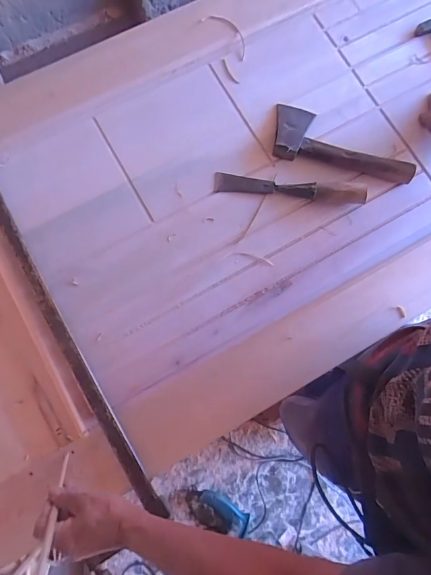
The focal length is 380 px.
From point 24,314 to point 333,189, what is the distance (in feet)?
1.95

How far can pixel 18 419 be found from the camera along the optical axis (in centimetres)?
63.0

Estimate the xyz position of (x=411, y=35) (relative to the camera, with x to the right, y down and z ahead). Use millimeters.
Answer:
(418, -537, 804)

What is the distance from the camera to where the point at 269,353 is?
0.67 m

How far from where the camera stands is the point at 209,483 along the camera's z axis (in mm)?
1251

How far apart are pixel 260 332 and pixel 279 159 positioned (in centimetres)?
33.9

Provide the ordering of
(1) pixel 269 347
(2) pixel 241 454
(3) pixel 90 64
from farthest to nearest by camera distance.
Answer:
(2) pixel 241 454
(3) pixel 90 64
(1) pixel 269 347

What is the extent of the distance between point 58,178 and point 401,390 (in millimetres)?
691

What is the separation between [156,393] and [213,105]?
22.23 inches

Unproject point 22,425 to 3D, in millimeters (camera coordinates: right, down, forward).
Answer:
(-321, 231, 629)

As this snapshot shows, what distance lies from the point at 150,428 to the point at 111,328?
18.4cm

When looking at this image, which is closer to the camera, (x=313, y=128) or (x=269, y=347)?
(x=269, y=347)

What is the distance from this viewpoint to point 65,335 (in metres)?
0.65

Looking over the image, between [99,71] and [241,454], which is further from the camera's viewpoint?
[241,454]

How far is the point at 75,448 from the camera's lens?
24.56 inches

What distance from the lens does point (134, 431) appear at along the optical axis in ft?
2.05

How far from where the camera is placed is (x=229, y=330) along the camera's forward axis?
0.68m

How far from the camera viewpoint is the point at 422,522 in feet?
1.38

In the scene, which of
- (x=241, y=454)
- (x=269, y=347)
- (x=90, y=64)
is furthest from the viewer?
(x=241, y=454)

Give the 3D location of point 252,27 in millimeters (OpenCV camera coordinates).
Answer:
(76, -542, 786)

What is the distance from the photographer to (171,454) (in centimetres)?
62.0

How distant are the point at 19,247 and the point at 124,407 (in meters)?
0.34
